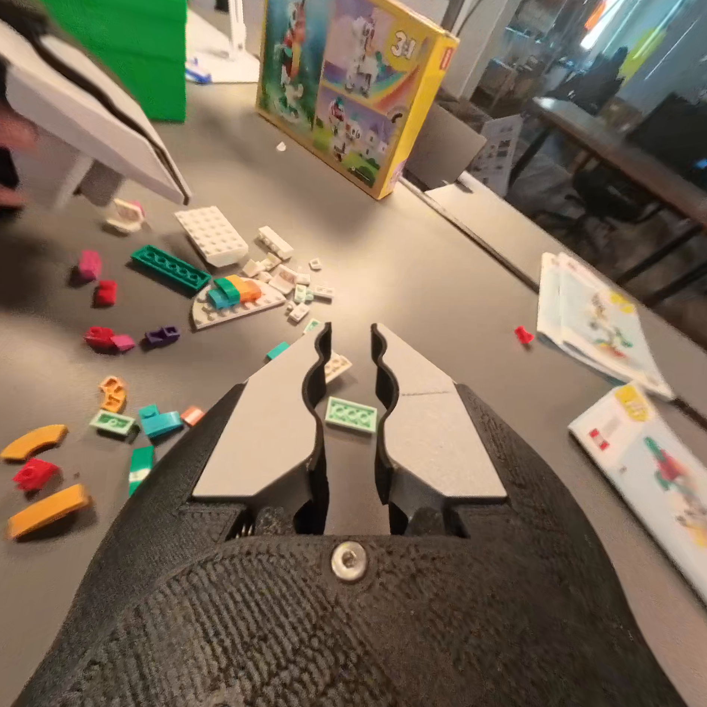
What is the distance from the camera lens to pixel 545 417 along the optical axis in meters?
0.247

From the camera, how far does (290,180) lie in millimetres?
316

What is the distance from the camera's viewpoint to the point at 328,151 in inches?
13.66

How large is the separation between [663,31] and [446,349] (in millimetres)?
6150

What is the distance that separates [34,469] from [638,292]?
3.439 metres

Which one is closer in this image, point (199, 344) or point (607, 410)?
point (199, 344)

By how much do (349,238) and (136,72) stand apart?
8.92 inches

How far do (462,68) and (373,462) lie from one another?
18.305 feet

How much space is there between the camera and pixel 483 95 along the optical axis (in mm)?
4366

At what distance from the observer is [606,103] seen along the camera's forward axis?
3991 millimetres

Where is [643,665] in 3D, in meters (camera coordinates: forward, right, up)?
(0.043, 0.041, -0.044)

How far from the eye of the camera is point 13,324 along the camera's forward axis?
158 millimetres

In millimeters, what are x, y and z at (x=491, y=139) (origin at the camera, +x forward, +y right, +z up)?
(1962, 898, 1402)

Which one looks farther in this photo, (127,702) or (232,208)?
(232,208)

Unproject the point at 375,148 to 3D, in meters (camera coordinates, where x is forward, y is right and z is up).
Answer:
(0.316, 0.023, 0.217)

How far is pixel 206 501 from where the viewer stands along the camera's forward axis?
6.4cm

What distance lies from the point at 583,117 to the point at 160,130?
2.654 metres

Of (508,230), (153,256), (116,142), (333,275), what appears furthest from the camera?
(508,230)

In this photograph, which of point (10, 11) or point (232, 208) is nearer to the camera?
point (10, 11)

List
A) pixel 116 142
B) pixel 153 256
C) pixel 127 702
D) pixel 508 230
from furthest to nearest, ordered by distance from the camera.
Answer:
pixel 508 230, pixel 153 256, pixel 116 142, pixel 127 702

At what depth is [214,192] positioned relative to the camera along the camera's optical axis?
0.266m

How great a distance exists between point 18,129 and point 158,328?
101 millimetres

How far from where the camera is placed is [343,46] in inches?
11.03
